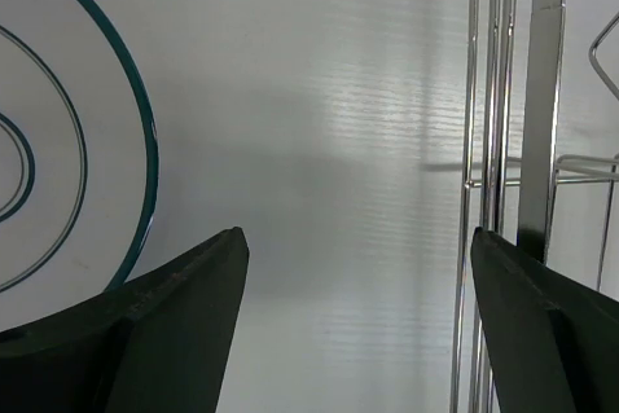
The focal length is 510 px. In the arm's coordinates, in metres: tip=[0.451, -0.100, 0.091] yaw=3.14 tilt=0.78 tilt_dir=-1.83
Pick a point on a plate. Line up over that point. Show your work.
Plate: pixel (58, 154)
Spot straight below the gripper: (319, 198)
Offset right in the image: about -0.103 m
Offset up in the image: about 0.023 m
Image right, in the arm's axes = (cos(yaw), sin(yaw)) = (cos(3.14), sin(3.14)) = (-1.000, 0.002)
Image up, in the arm's axes = (-sin(yaw), cos(yaw)) = (-0.002, -1.000)
Move = offset right * image right + offset up * image up = -0.103 * (-1.000, 0.002) + 0.023 * (-0.002, -1.000) = (0.103, -0.023) m
New position = tip + move = (0.451, -0.100) + (0.103, -0.023) = (0.554, -0.123) m
Length of the move = sqrt(0.103^2 + (-0.023)^2) = 0.106 m
Lined up to begin with (within 0.02 m)? 0.106 >= 0.02, so no
